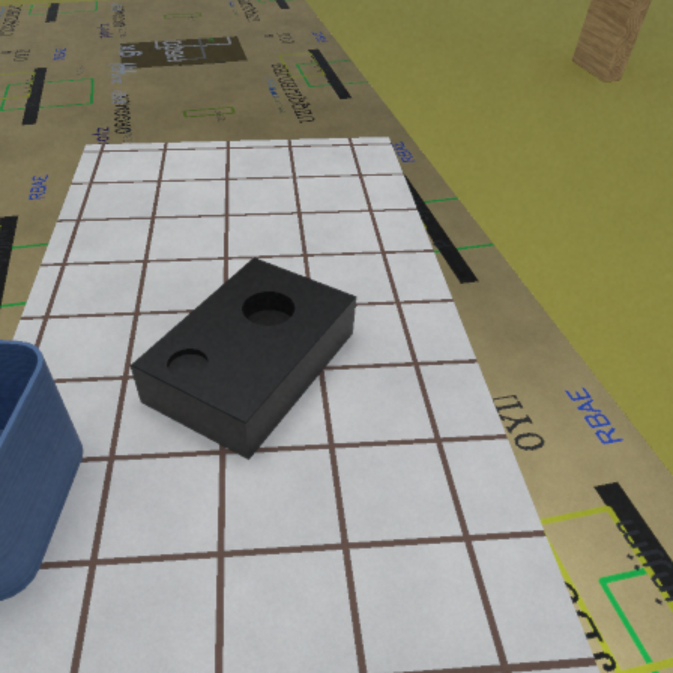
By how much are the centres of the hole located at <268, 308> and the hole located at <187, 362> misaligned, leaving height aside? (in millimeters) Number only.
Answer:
52
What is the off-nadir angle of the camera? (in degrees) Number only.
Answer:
47
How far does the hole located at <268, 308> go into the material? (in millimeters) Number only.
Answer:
12
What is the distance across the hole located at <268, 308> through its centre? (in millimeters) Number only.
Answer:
26
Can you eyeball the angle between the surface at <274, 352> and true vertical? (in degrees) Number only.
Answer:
90
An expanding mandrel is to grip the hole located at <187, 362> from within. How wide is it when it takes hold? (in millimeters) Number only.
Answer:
19
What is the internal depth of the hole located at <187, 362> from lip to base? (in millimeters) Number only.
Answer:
4
